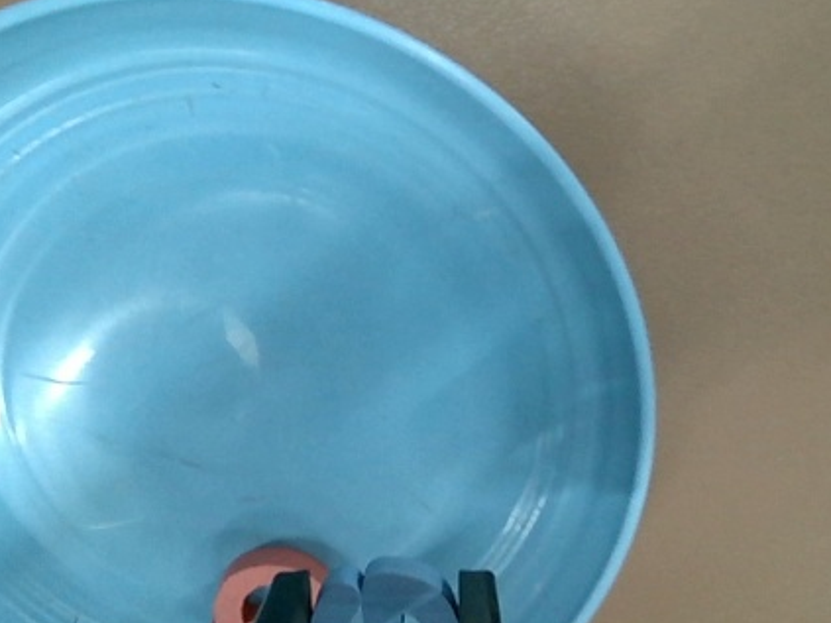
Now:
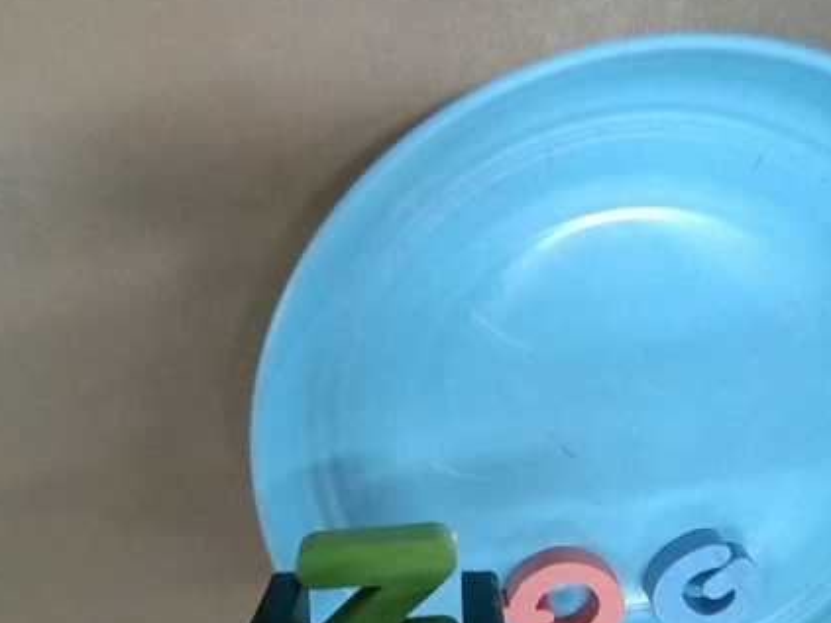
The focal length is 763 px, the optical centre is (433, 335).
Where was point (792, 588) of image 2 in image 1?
[497, 507]
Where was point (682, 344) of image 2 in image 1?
[236, 315]
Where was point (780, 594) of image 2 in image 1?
[490, 517]
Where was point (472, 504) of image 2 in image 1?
[135, 547]
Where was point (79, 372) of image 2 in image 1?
out of view
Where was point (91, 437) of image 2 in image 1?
out of view
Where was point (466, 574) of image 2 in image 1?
on the gripper
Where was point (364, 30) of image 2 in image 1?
out of view
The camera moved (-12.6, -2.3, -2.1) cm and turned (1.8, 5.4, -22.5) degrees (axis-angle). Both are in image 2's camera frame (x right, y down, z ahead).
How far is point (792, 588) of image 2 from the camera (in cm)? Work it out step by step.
Match in image 1: (497, 507)
Lens distortion: small
Without the rotation = (497, 507) rotated by (-1.8, -5.4, 22.5) degrees = (351, 529)
Disparity in x = 351 - 792 = -441 px
Pixels from centre = 351 - 433 = -82 px
Depth = (focal length * move right - pixels from centre * move ahead) / disparity = (763 * (-12.6) - (-82) * (-2.1)) / (-441) = (-9613.8 - 172.2) / (-441) = -9786 / (-441) = 22.2 cm
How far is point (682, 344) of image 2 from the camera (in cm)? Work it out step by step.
Match in image 1: (236, 315)
Lens distortion: small
Without the rotation = (236, 315) rotated by (-1.8, -5.4, 22.5) degrees = (178, 248)
Disparity in x = 178 - 682 = -504 px
Pixels from centre = 178 - 433 = -255 px
Depth = (focal length * move right - pixels from centre * move ahead) / disparity = (763 * (-12.6) - (-255) * (-2.1)) / (-504) = (-9613.8 - 535.5) / (-504) = -10149.3 / (-504) = 20.1 cm
